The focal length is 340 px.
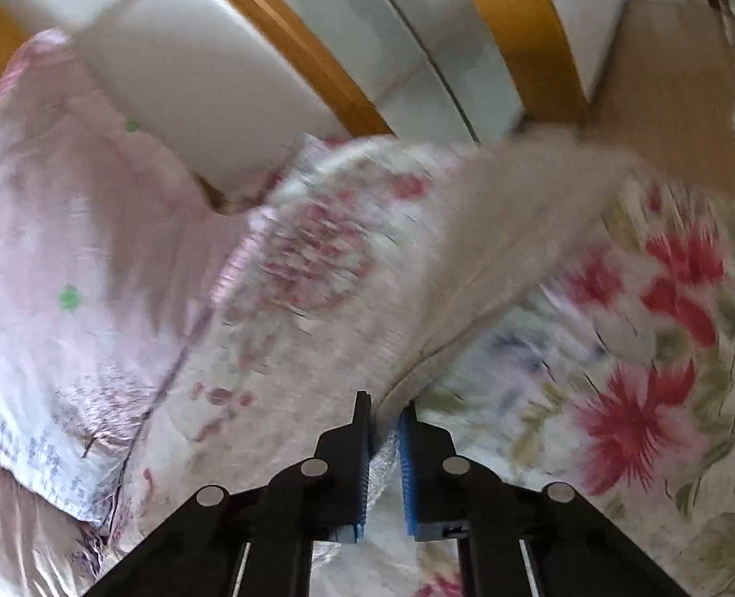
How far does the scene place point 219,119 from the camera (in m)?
0.353

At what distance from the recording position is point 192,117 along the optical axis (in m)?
0.330

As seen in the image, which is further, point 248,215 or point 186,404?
point 248,215

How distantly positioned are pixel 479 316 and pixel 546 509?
0.259 feet

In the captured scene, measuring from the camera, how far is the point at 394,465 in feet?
0.383

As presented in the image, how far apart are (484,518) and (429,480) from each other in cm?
2.1

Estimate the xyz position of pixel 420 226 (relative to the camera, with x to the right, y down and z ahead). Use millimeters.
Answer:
(29, -39, 179)

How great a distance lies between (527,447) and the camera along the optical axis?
95mm

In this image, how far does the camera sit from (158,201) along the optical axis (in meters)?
0.273

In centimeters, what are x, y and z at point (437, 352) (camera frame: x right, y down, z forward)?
(2.7, 2.0, 12.6)

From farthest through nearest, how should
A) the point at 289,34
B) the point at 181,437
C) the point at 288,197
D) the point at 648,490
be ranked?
the point at 289,34, the point at 288,197, the point at 181,437, the point at 648,490

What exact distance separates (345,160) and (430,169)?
99mm

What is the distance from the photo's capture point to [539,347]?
11.0 cm

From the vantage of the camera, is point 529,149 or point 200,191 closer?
point 529,149

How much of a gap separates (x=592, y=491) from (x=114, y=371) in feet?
1.167

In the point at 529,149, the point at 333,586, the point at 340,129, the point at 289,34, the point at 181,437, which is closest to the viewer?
the point at 333,586

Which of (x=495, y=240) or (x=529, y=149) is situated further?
(x=529, y=149)

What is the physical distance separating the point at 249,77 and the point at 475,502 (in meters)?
0.492

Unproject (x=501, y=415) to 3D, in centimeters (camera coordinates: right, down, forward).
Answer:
(4.6, 4.0, 10.6)

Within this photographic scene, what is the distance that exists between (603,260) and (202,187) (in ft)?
1.305

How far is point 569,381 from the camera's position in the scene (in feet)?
0.319

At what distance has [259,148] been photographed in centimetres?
39.0

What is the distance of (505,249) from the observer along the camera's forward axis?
0.450 ft
